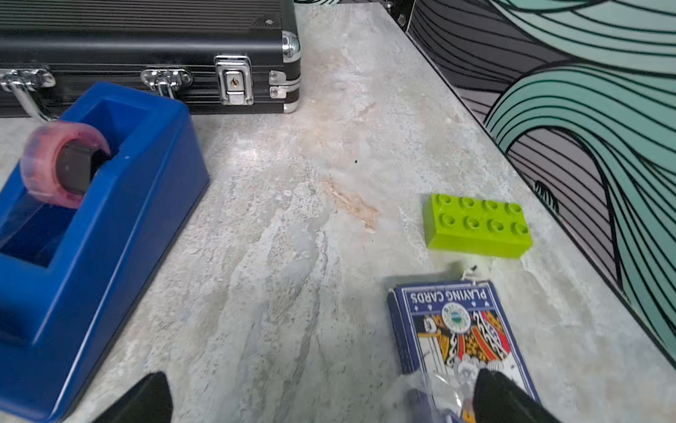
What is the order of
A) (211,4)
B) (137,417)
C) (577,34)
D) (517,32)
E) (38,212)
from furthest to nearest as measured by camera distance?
(517,32) → (577,34) → (211,4) → (38,212) → (137,417)

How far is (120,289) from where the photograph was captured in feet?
0.52

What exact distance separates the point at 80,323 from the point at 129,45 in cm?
18.2

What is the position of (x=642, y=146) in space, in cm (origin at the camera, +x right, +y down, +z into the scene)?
(23.8, -4.8, 27.0)

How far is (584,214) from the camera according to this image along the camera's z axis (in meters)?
0.32

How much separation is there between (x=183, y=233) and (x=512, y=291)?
0.23 m

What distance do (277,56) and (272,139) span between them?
6.3 cm

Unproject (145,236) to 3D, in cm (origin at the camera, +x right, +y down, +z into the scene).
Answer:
(-10.8, 1.3, 17.1)

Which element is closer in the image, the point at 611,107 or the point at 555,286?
the point at 555,286

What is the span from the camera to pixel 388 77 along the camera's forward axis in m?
0.36

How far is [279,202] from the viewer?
240 mm

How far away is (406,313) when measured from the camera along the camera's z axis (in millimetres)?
191

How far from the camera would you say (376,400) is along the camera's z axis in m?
0.18

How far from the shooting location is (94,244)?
0.14m

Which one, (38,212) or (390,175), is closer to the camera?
(38,212)

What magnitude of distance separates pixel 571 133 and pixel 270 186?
28.7 cm

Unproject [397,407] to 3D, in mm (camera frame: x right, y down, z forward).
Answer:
(31, 99, 176)

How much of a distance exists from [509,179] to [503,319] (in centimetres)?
13.5

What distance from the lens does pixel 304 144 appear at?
11.02 inches

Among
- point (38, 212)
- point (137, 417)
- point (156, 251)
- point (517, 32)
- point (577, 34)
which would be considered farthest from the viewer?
point (517, 32)

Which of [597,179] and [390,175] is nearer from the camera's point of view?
[390,175]

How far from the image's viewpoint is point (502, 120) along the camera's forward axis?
39.3 cm

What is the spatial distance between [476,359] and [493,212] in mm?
100
